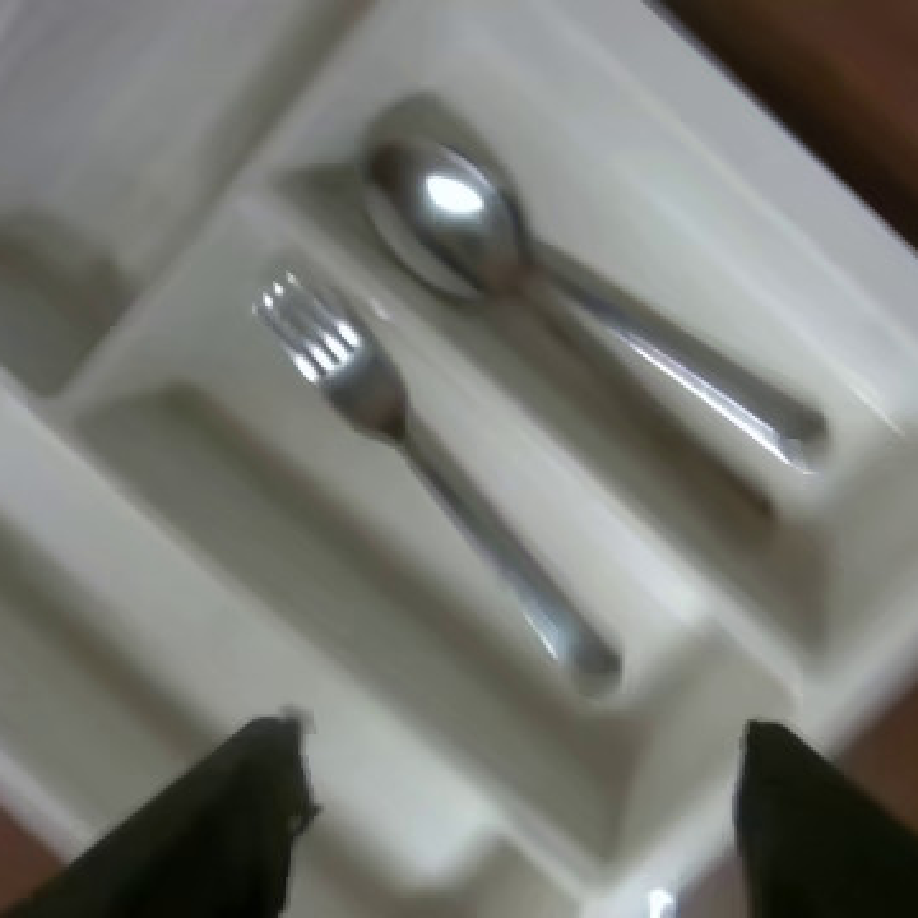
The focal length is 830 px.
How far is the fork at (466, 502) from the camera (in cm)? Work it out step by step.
Actual size: about 19.2 cm
Edge pixels: (274, 281), (619, 677)
Size in the image = sqrt((619 - 274)^2 + (677 - 281)^2) = 525 px
Distance = focal length * actual size / size in the image = 830 * 19.2 / 525 = 30.4 cm
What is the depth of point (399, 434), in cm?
30.4
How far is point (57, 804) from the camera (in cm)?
27.8
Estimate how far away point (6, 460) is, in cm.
31.4
